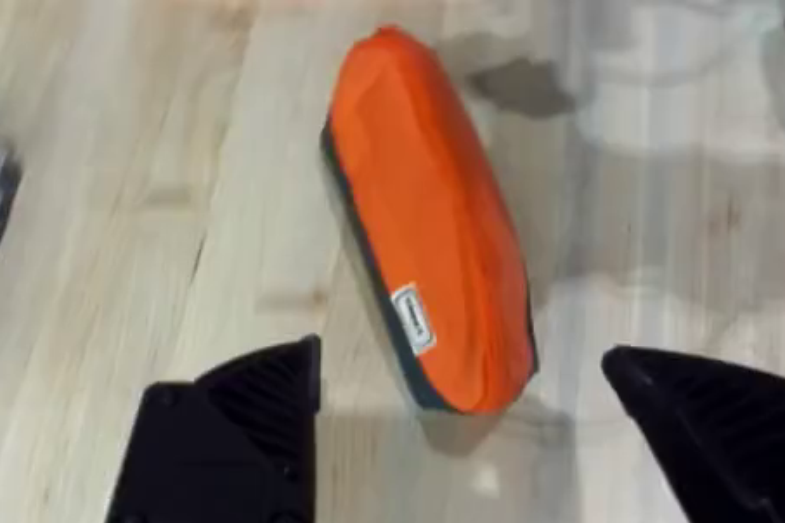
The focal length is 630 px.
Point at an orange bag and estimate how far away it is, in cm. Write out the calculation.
Location: (401, 141)
Edges: (365, 39), (498, 411)
Apparent size = √((498 − 365)² + (411 − 39)²) = 395 px
Physical size ≈ 22.5 cm
Distance = focal length × physical size / apparent size = 630 × 22.5 / 395 = 35.9 cm
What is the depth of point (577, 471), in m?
0.37
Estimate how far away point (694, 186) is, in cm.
41.6
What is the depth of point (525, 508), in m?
0.37
